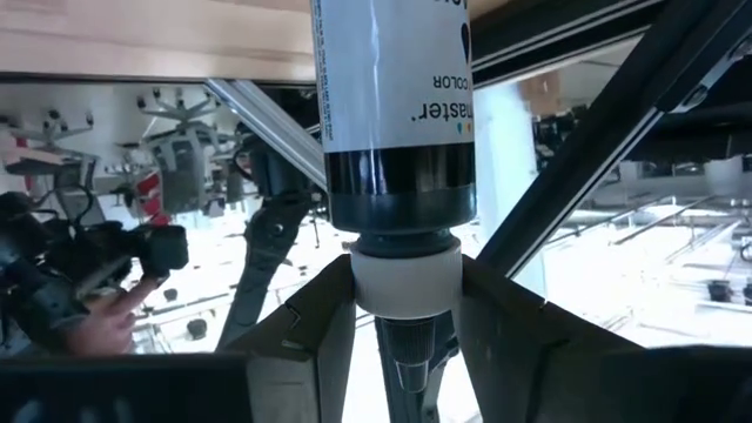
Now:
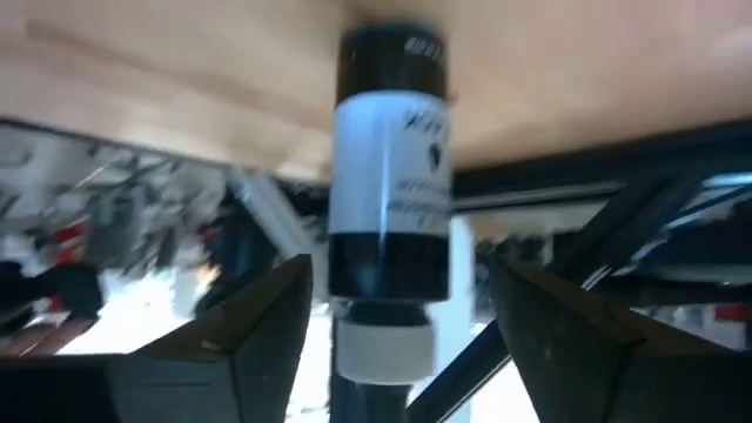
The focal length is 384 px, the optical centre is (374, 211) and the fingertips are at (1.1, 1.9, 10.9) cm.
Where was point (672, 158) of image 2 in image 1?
out of view
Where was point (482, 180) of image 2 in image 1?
[492, 28]
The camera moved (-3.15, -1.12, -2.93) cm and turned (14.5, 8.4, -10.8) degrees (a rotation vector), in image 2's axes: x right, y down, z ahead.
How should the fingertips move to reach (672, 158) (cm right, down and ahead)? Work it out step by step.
Match in image 1: out of view, so can't triangulate
Estimated depth: about 17.4 cm
Right of the camera: about 13.7 cm
Down from the camera: about -2.4 cm
From the fingertips = (right, down, depth) - fingertips = (13.7, -2.4, 17.4) - (1.1, 1.9, 10.9) = (12.6, -4.3, 6.5) cm
Would the fingertips close on that exact spot? no
